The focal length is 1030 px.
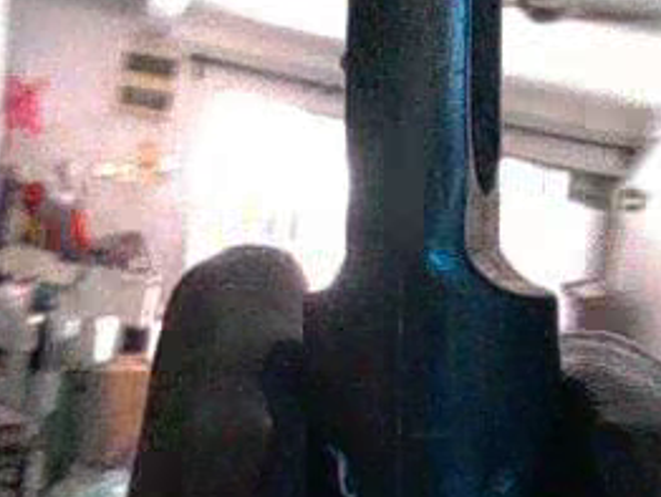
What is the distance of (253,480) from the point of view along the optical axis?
68 millimetres

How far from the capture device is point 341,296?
0.258 feet

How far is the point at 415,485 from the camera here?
77 mm

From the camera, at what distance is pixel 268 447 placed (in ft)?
0.233

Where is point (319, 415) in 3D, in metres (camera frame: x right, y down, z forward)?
(-0.001, 0.013, 0.080)

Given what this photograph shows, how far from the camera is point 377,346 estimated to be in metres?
0.077

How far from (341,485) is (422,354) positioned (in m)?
0.013

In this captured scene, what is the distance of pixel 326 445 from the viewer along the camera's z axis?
0.264 ft

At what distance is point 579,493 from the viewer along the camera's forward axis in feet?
0.248

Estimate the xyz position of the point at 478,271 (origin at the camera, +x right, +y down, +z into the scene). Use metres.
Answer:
(0.011, 0.002, 0.076)

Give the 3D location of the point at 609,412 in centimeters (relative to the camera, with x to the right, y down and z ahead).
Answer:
(2.1, 1.2, 7.7)

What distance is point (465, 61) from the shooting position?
0.078 meters

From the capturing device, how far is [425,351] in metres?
0.075
